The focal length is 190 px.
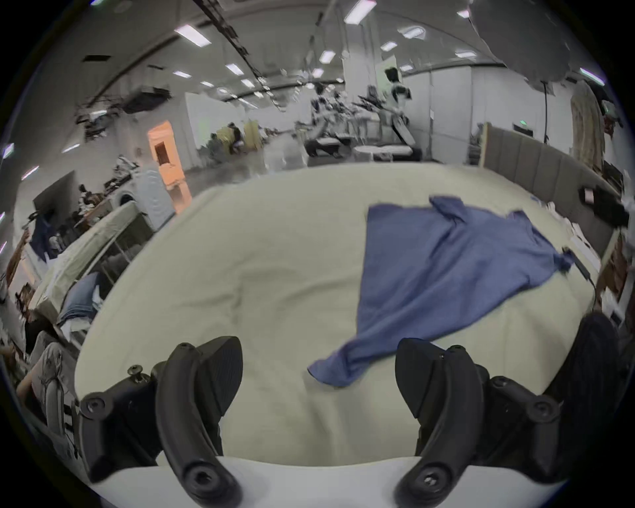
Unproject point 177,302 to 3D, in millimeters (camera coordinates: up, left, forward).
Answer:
(-93, 276, 294)

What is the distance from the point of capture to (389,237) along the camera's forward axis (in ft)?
1.203

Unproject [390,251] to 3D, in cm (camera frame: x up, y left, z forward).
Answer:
(0.6, -13.6, 33.4)

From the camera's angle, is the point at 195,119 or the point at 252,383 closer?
the point at 252,383

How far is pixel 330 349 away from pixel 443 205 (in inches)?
18.29

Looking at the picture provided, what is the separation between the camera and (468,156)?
1.973 metres

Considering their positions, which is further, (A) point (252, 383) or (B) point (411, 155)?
(B) point (411, 155)

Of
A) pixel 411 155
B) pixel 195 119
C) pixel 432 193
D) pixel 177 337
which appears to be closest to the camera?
pixel 177 337

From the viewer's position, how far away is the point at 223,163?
537.8cm

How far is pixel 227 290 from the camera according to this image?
1.015ft

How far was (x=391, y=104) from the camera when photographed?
1905 mm

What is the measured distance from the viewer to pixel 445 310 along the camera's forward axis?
0.722 feet

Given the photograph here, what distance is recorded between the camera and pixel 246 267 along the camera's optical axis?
0.357 metres

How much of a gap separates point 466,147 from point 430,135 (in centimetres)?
98.6

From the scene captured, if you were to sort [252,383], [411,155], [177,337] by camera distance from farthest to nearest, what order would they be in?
[411,155] → [177,337] → [252,383]

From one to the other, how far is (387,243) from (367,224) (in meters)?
0.089

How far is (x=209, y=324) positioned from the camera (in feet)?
0.829

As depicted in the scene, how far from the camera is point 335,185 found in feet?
2.222

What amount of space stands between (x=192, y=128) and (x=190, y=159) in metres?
1.148

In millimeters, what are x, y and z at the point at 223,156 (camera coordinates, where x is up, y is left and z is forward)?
(3336, 3209, 5293)

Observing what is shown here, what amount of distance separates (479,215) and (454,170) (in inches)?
27.35

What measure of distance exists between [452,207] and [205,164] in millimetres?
7355

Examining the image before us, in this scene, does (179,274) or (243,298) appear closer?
(243,298)
